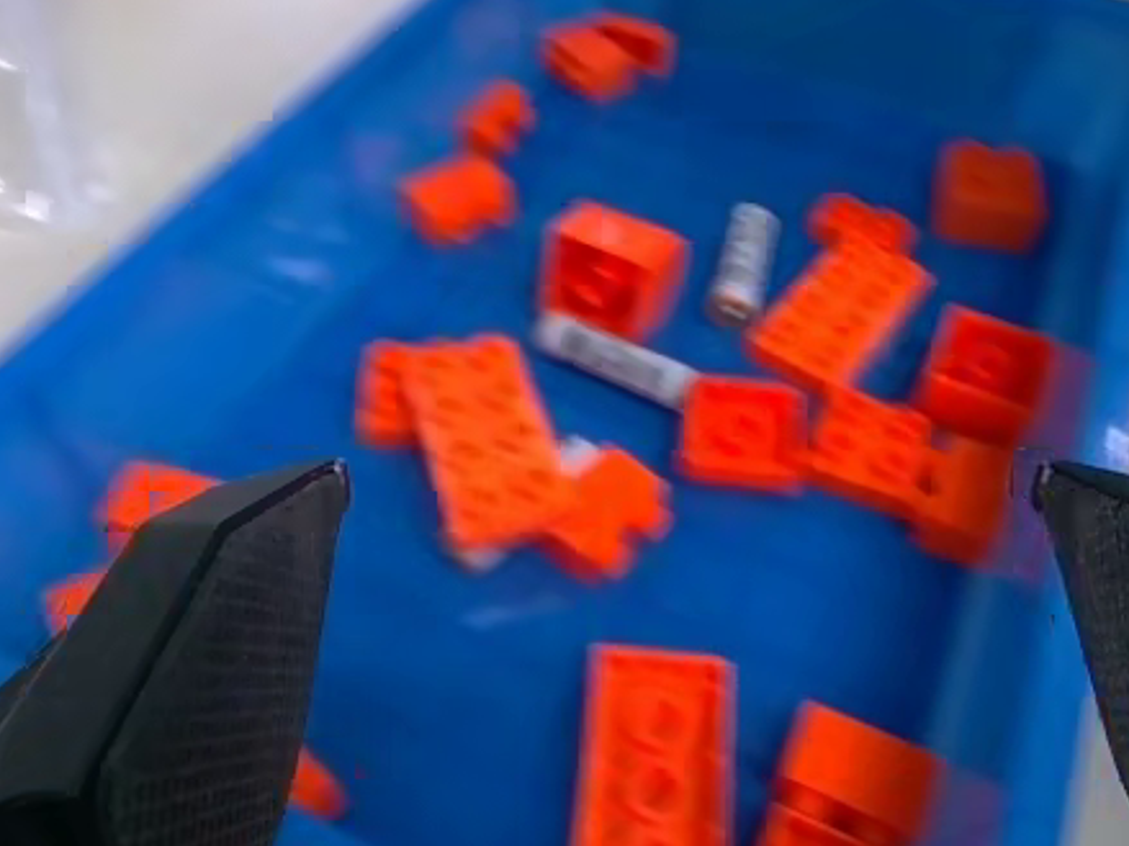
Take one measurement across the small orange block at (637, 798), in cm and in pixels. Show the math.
Physical size ~ 3.0 cm
Edge pixels: (580, 792), (731, 809)
Size in pixels = sqrt((731 - 580)**2 + (809 - 792)**2) = 152 px
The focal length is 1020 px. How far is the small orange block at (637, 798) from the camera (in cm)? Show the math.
Distance from the camera = focal length * physical size / size in pixels = 1020 * 3.0 / 152 = 20.1 cm
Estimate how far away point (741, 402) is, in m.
0.276
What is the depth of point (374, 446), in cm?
27.8
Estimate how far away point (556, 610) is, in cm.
24.8
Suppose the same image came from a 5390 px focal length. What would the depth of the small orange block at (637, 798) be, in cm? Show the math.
Distance from the camera = focal length * physical size / size in pixels = 5390 * 3.0 / 152 = 106.4 cm
